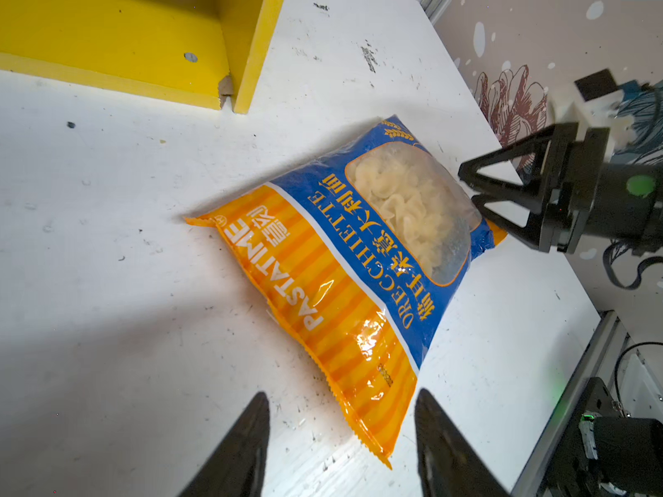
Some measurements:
Q: Point 406,362 — depth?
[A] 179 mm
[B] 48 mm
[C] 25 mm
[D] 93 mm
A: A
Q: depth from camera for point 210,479
[A] 63 mm
[B] 104 mm
[C] 39 mm
A: A
Q: Compute the norm of the vector from point 402,363 to point 264,355.
[A] 89 mm
[B] 57 mm
[C] 36 mm
[D] 140 mm
A: A
Q: Report the depth value at point 480,74.
[A] 349 mm
[B] 606 mm
A: B
Q: what is distance of point 609,280 to the camera
[A] 508 mm
[B] 91 mm
[C] 286 mm
[D] 161 mm
A: A
Q: What is the depth value of point 264,355?
[A] 121 mm
[B] 185 mm
A: B
Q: Please determine how far apart point 406,362 and point 655,216 are.
[A] 114 mm
[B] 201 mm
[C] 631 mm
[D] 357 mm
A: B
